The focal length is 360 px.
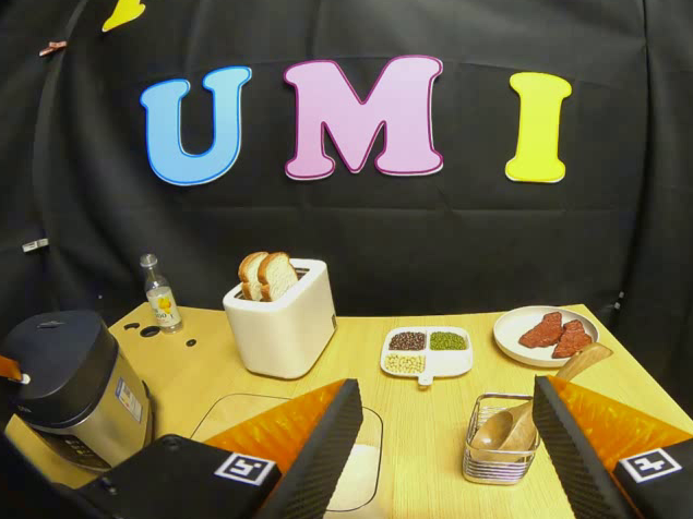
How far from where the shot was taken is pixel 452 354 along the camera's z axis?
56.0cm

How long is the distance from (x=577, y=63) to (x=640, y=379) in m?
0.874

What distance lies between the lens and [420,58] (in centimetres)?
66.7

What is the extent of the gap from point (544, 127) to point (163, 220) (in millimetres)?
1001

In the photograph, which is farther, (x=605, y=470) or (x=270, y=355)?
(x=270, y=355)

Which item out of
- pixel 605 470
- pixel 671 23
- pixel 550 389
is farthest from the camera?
pixel 671 23

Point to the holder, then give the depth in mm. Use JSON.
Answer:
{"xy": [499, 455], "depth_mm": 272}

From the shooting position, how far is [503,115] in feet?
2.281

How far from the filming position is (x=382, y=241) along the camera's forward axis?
0.803m

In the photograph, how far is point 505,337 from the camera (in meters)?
0.583

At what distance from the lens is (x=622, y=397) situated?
361 mm

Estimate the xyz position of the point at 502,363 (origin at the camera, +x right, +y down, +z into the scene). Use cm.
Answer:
(24.9, 20.6, 52.4)

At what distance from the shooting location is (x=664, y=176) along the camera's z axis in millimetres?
638

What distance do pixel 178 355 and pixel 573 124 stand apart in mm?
1097

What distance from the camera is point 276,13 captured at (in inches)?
25.70

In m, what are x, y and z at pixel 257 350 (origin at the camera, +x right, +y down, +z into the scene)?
(-0.152, 0.166, 0.543)

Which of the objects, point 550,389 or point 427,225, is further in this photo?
point 427,225

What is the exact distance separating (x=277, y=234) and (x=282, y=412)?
723 mm
